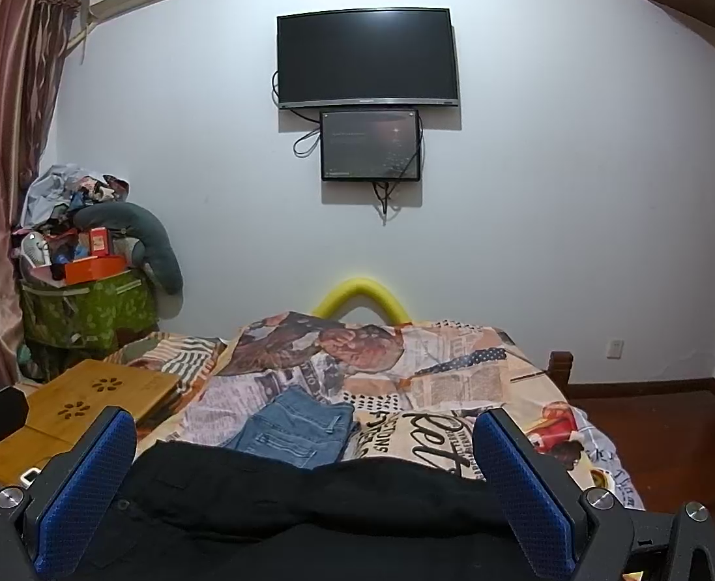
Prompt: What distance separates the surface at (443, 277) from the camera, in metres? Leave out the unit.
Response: 1.71

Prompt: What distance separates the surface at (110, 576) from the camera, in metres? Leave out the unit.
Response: 0.29

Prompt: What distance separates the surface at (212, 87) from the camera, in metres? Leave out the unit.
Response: 1.60

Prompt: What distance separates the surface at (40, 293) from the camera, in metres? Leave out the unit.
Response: 1.40

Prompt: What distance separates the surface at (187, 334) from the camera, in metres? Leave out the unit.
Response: 1.89

